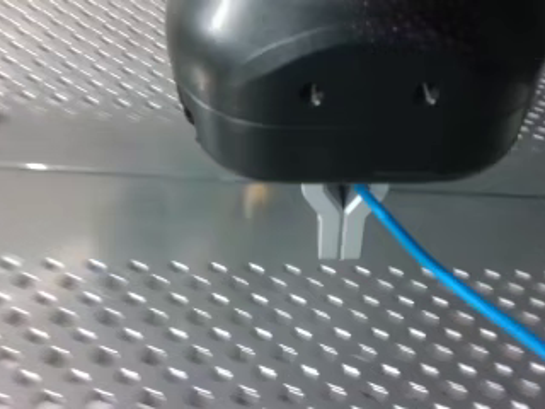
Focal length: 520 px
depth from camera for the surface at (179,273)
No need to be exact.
That's 11 inches.
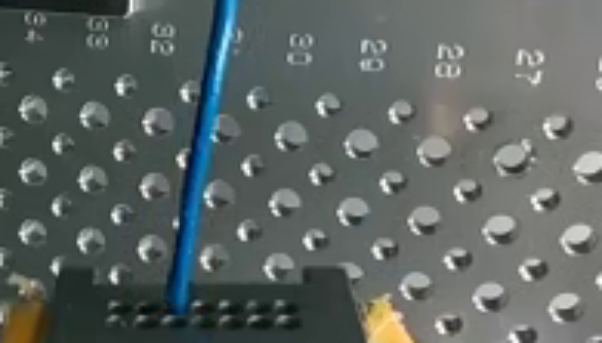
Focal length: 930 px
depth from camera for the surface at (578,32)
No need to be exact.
That's 10 inches.
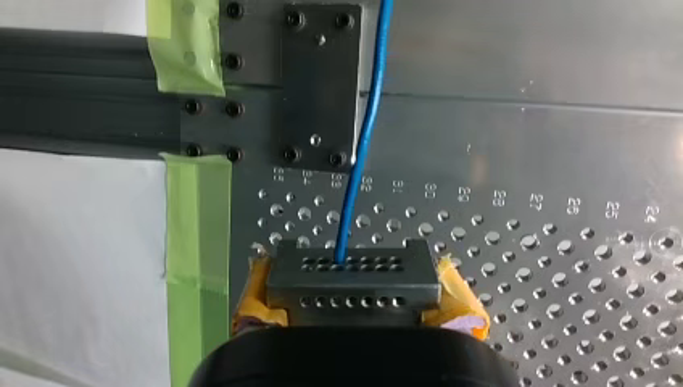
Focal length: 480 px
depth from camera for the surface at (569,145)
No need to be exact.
That's 11 inches.
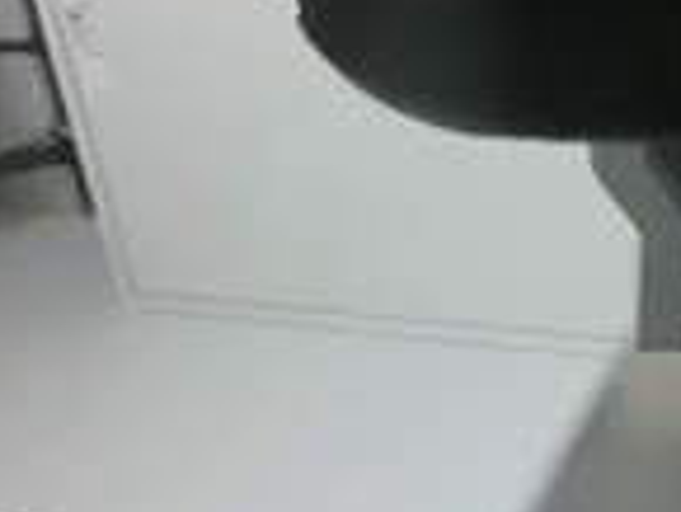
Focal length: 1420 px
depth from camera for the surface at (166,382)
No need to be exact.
That's 64 inches.
